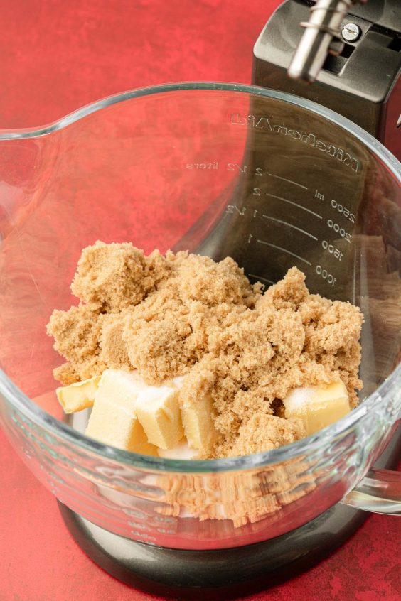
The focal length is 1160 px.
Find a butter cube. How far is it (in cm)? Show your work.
Position in the image: (119, 413)
Edges: (111, 369), (125, 450)
Apparent size = sqrt((125 - 111)^2 + (450 - 369)^2) = 82 px
True size ≈ 4.2 cm
Depth = focal length * true size / apparent size = 1160 * 4.2 / 82 = 59.4 cm
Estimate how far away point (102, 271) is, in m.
0.643
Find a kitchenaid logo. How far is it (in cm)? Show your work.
Position in the image: (295, 136)
Edges: (231, 113), (357, 161)
Apparent size = sqrt((357 - 231)^2 + (161 - 113)^2) = 135 px
True size ≈ 7.7 cm
Depth = focal length * true size / apparent size = 1160 * 7.7 / 135 = 66.2 cm
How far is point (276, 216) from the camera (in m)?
0.689
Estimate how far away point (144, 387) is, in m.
0.597
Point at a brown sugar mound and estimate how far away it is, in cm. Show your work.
Position in the image: (209, 337)
Edges: (53, 312), (358, 378)
Apparent size = sqrt((358 - 53)^2 + (378 - 312)^2) = 312 px
True size ≈ 16.6 cm
Depth = focal length * true size / apparent size = 1160 * 16.6 / 312 = 61.7 cm
